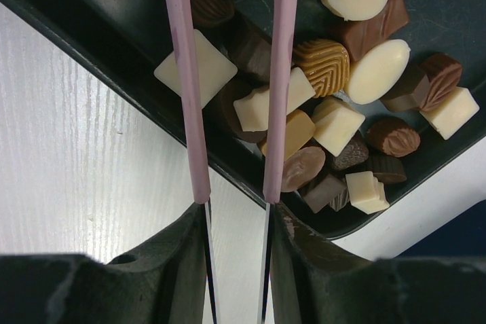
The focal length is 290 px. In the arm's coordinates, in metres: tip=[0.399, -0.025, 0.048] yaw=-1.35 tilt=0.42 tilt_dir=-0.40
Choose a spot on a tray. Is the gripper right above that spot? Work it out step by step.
Tray: at (110, 32)
Spot straight below the gripper: (232, 185)
Gap right in the picture: about -0.047 m
Gap up in the picture: about 0.076 m
Picture right, in the arm's axes = (cos(yaw), sin(yaw)) = (cos(-1.35), sin(-1.35)) = (0.219, -0.976)
Picture up, in the arm's axes = (-sin(yaw), cos(yaw)) = (0.976, 0.219)
Move = gap right * picture right + gap up * picture up = -0.047 * (0.219, -0.976) + 0.076 * (0.976, 0.219) = (0.064, 0.063) m
New position = tip + move = (0.399, -0.025) + (0.064, 0.063) = (0.463, 0.038) m
Length of the move = sqrt(0.064^2 + 0.063^2) = 0.090 m
Lined up (within 0.02 m)? 0.090 >= 0.02, so no
